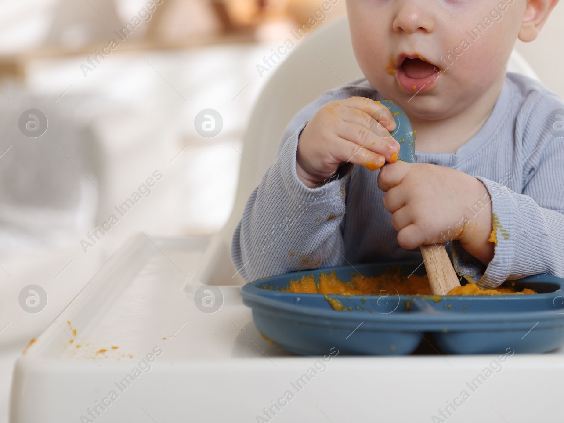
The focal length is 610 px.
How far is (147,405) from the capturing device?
0.40 m

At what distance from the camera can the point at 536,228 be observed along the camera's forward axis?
0.54 metres

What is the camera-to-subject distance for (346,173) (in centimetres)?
57

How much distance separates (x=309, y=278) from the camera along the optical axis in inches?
23.1

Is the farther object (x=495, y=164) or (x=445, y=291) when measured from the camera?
(x=495, y=164)

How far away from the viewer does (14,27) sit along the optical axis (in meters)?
2.90

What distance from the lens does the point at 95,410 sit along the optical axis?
41cm

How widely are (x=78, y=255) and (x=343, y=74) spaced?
986mm

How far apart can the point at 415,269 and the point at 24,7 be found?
9.40 ft

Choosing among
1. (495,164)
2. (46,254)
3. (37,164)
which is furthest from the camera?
(37,164)

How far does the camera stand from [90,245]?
164 centimetres

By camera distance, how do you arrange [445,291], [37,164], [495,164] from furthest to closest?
1. [37,164]
2. [495,164]
3. [445,291]

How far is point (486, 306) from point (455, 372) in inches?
2.7

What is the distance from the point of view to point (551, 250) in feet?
1.80

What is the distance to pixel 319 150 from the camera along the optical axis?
1.77 ft

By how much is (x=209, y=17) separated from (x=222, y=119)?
0.57 meters

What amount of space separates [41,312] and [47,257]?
14 centimetres

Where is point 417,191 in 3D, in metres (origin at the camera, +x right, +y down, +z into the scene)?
(0.12, -0.02, 0.53)

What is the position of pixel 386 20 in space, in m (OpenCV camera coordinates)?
(0.10, -0.19, 0.60)

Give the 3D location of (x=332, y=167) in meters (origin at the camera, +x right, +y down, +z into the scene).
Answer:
(0.05, -0.04, 0.55)

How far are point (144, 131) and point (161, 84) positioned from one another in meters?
0.68

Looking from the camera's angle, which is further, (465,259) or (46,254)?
(46,254)

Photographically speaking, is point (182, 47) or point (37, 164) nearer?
point (37, 164)
